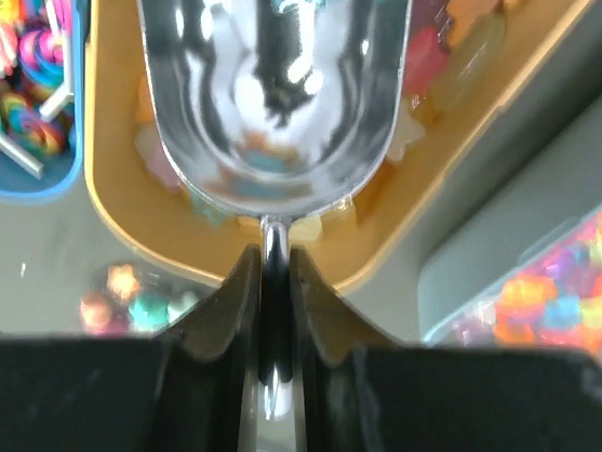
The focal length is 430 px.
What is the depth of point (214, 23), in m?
0.104
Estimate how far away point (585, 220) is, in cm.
12.1
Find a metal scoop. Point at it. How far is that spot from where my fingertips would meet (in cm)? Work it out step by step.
Where the fingertips would meet: at (278, 253), depth ≈ 14.9 cm
Metal scoop: at (276, 51), depth ≈ 10.8 cm
Ahead = object depth - fingertip depth = 10.8 - 14.9 = -4.1 cm
Right of the fingertips ≈ 0.0 cm
Down from the fingertips ≈ -5.7 cm
Straight-line distance = sqrt(ahead^2 + right^2 + down^2) = sqrt((-4.1)^2 + 0.0^2 + (-5.7)^2) = 7.0 cm
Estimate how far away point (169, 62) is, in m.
0.105
